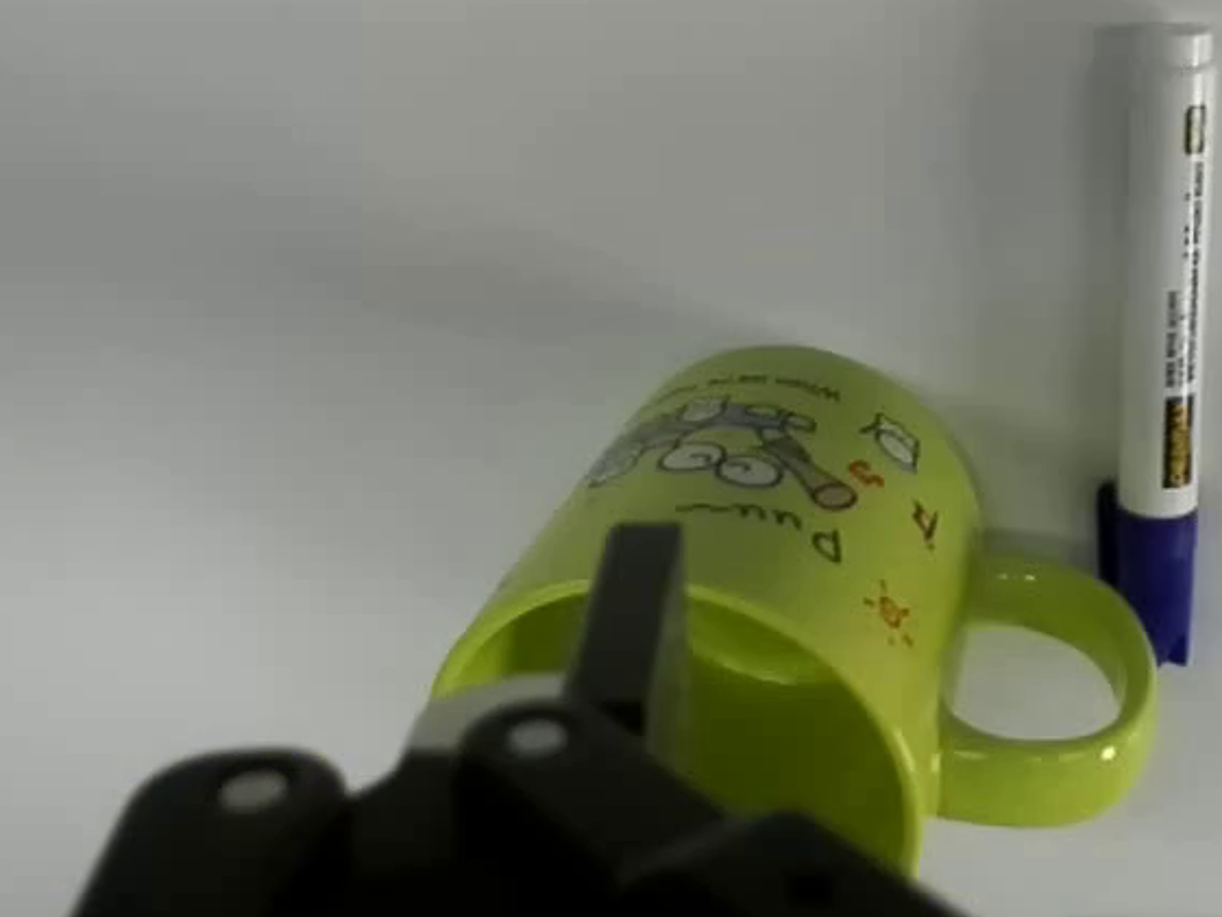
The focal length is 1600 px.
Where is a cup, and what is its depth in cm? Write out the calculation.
Pixel: (780, 456)
Endpoints: (568, 498), (1151, 724)
Size in the image = √((1151 − 568)² + (724 − 498)²) = 625 px
Real size ≈ 11.0 cm
Distance = focal length × real size ÷ size in the image = 1600 × 11.0 ÷ 625 = 28.2 cm
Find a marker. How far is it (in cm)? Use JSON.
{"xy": [1149, 504], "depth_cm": 32.6}
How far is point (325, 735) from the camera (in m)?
0.41
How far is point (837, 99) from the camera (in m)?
0.31
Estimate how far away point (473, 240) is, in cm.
33.9
